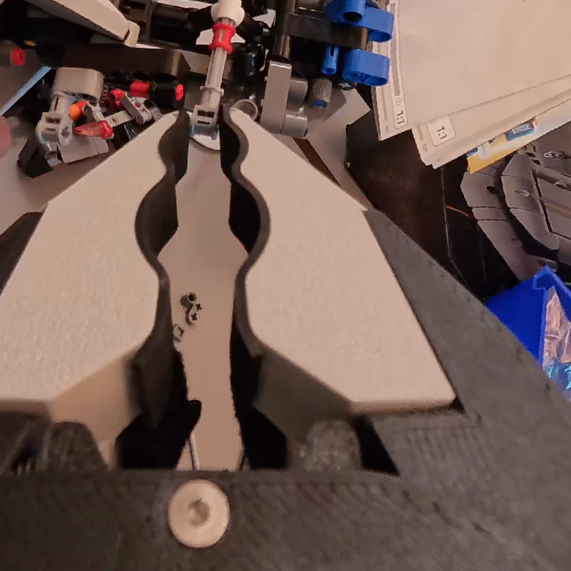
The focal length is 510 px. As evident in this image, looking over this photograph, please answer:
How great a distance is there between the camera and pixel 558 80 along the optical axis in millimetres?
346

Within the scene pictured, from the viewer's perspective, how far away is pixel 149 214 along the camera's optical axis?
0.093 meters

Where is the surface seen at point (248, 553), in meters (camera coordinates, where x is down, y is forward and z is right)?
(0.023, 0.054, -0.004)

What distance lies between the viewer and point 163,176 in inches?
3.88

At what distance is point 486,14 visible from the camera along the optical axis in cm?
31.5

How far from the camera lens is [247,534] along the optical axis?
5.6 cm

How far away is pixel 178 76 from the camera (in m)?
0.134

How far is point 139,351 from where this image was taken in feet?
0.233

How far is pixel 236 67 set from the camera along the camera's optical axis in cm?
14.9

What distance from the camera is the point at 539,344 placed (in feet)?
1.256
